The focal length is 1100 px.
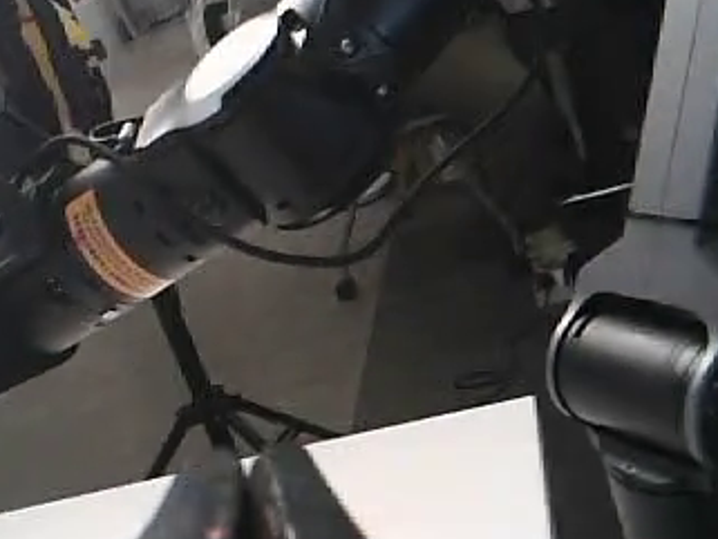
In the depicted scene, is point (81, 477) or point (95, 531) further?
point (81, 477)

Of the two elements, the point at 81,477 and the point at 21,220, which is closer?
the point at 21,220

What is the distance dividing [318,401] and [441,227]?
0.852 meters

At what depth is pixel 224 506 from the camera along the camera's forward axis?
10.4 centimetres

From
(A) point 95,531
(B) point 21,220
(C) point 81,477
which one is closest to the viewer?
(B) point 21,220

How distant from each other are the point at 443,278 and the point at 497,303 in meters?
0.239

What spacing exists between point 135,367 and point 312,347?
0.497 m

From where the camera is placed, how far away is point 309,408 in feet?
7.608

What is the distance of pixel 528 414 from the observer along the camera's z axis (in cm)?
81.6

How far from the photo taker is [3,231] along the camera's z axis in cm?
47.7

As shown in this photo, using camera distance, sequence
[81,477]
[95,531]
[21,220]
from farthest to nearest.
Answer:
[81,477], [95,531], [21,220]

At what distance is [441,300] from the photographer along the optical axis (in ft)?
8.544

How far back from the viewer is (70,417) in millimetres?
2608

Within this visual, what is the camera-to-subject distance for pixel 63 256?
0.477 m

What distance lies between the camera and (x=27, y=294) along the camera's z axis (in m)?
0.482

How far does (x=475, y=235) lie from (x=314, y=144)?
2472 mm

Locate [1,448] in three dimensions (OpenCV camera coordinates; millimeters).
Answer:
(-859, 431, 2576)

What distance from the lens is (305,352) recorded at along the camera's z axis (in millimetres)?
2574

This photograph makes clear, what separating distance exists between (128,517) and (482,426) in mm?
279

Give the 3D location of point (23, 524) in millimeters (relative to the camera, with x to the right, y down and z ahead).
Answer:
(-273, 208, 875)

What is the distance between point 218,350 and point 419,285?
52.4cm

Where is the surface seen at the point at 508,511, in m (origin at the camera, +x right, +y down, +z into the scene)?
(0.094, 0.154, 0.717)
